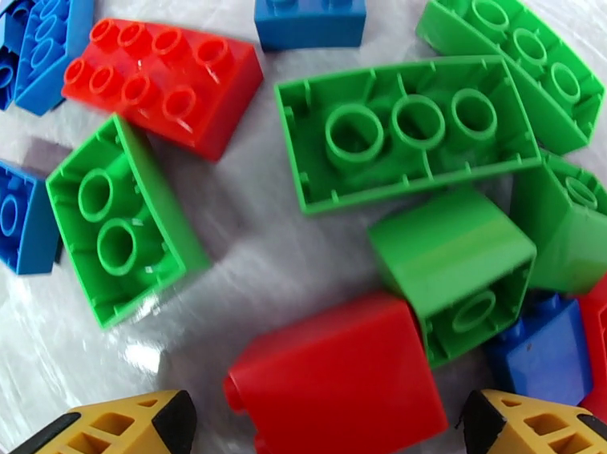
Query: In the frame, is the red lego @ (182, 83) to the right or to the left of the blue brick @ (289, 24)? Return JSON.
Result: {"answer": "left"}
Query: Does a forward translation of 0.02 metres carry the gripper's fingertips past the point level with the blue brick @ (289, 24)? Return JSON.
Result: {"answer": false}
